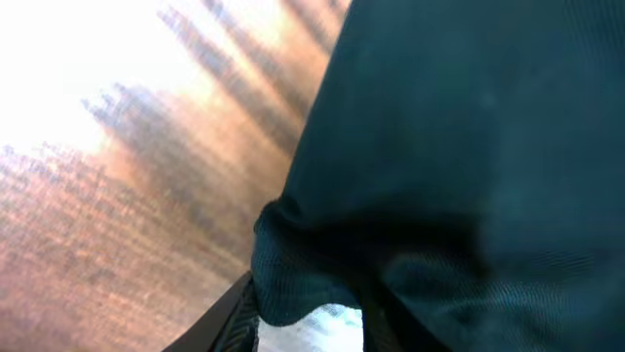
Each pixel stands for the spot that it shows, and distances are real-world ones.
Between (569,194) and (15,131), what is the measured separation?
0.144 m

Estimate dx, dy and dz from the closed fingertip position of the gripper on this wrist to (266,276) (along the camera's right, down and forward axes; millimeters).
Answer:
(-12, -7, -11)

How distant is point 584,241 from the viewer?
9.5 cm

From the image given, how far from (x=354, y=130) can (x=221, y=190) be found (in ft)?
0.124

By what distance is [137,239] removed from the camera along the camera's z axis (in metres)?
0.088

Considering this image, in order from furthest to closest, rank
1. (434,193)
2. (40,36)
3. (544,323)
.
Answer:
1. (544,323)
2. (434,193)
3. (40,36)

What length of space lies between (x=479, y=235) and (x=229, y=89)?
80 millimetres

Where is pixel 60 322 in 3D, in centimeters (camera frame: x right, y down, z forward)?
(-8.0, 4.6, 10.0)

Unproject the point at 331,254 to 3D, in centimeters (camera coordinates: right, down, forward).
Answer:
(0.5, 2.2, 9.0)

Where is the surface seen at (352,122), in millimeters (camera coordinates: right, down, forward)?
(9, -13, 77)

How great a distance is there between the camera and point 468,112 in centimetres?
7.7

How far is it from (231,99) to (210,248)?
0.144 feet

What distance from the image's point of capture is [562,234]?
0.094 metres

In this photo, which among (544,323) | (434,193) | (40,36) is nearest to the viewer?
(40,36)

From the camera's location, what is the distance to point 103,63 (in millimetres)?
69

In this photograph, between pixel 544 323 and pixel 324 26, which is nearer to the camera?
pixel 324 26

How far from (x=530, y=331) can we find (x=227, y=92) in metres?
0.126

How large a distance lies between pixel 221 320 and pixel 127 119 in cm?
5.1

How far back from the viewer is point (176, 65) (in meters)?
0.070

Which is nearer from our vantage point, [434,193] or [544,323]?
[434,193]

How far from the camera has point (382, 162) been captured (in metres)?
0.082

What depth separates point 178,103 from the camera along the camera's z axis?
7.4 cm

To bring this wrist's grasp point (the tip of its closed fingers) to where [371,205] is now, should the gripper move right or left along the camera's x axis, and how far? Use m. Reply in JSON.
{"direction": "right", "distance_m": 0.017}

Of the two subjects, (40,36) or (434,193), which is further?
(434,193)

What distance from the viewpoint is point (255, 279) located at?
87mm

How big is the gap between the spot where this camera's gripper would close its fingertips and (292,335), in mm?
23

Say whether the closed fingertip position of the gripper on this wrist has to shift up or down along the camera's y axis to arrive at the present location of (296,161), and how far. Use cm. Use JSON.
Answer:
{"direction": "up", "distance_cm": 3.7}
